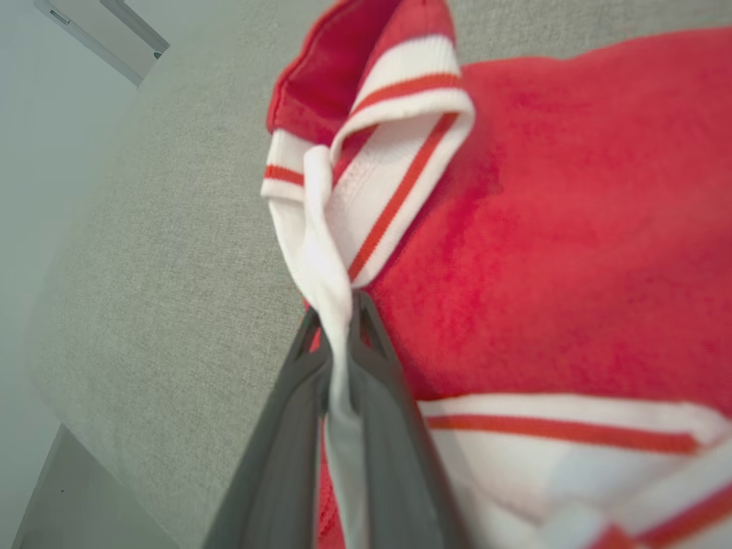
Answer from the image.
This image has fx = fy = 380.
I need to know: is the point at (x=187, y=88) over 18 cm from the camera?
yes

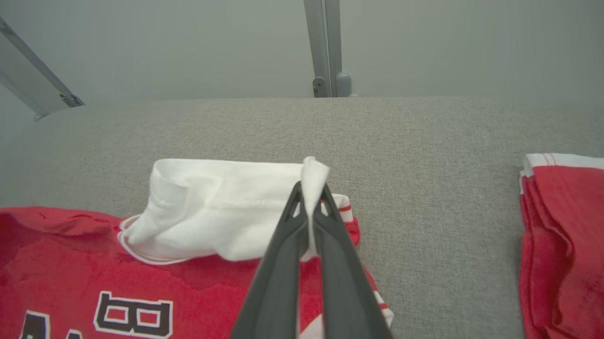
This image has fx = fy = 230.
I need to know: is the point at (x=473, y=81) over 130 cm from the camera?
no

